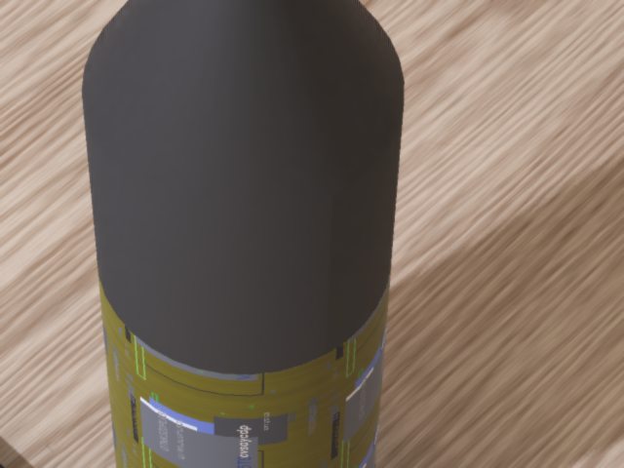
Operator: Which has the lower depth value, pixel <175, 384> or pixel <496, 155>? Answer in a sentence.
Robot: Of pixel <175, 384> and pixel <496, 155>, the shallower in depth is pixel <175, 384>.
Operator: Please tell me the depth of pixel <49, 377> as seen from the camera. Answer in a sentence.
Robot: From the viewpoint of this photo, pixel <49, 377> is 88.2 cm away.
Operator: is pixel <388, 399> more distant from the lens than pixel <348, 424>
(Y/N)
Robot: Y
Operator: Estimate how far from the lens pixel <238, 396> is. Answer in a sentence.
Robot: Pixel <238, 396> has a depth from the camera of 71.1 cm.
Operator: How far does the camera sit from pixel <361, 447>? Answer in a sentence.
Robot: The camera depth at pixel <361, 447> is 77.6 cm.
Operator: How much is the distance from pixel <175, 384> to pixel <388, 399>? Answer in a sentence.
Robot: Going straight from pixel <175, 384> to pixel <388, 399> covers 17.9 cm.
Operator: Pixel <348, 424> and pixel <49, 377>: distance? Answer in a sentence.
Robot: The direct distance between pixel <348, 424> and pixel <49, 377> works out to 16.8 cm.
